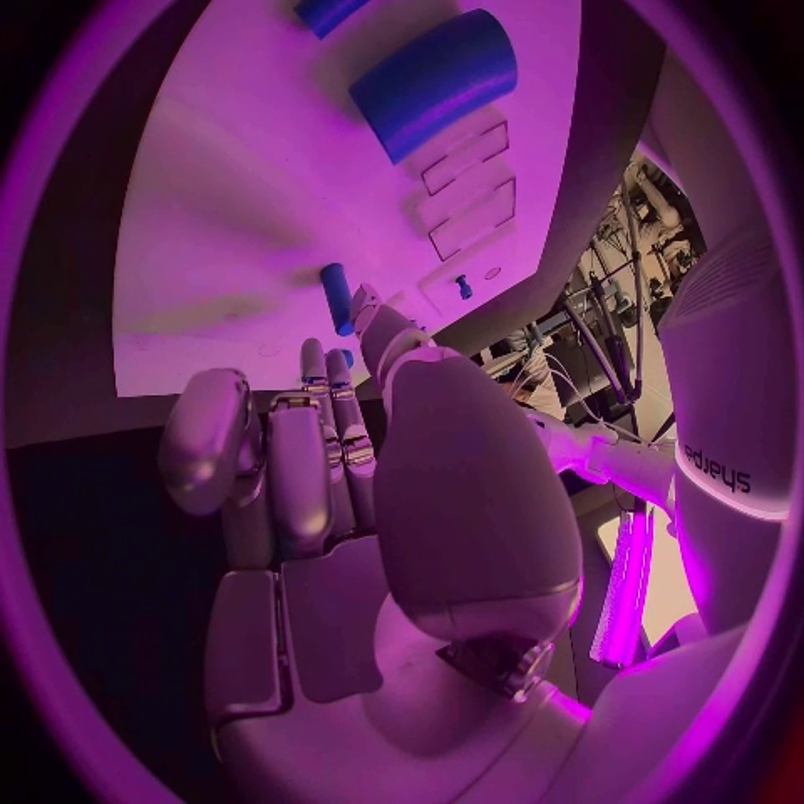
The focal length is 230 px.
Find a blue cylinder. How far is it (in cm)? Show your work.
Pixel: (334, 277)
Endpoints: (330, 264), (349, 333)
Size in pixels = √((349 − 330)² + (333 − 264)²) = 72 px
Physical size ≈ 4.5 cm
Depth = focal length × physical size / size in pixels = 230 × 4.5 / 72 = 14.4 cm
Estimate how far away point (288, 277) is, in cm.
13.9
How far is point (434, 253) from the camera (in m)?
0.188
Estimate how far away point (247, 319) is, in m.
0.149
